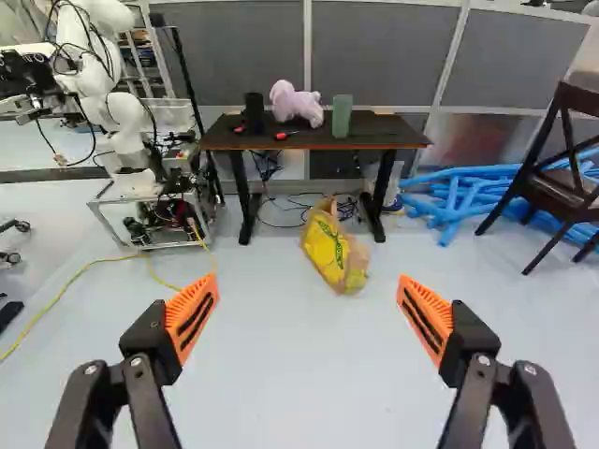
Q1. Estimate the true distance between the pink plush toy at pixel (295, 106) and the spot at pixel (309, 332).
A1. 109.5 centimeters

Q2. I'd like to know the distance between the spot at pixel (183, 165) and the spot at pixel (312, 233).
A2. 77.8 centimeters

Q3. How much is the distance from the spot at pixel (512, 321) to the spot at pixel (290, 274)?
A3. 111.6 centimeters

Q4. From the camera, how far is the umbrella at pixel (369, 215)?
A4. no umbrella visible

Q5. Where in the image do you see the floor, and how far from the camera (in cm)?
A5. (299, 374), 89.2 centimeters

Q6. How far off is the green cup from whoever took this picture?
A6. 99.4 centimeters

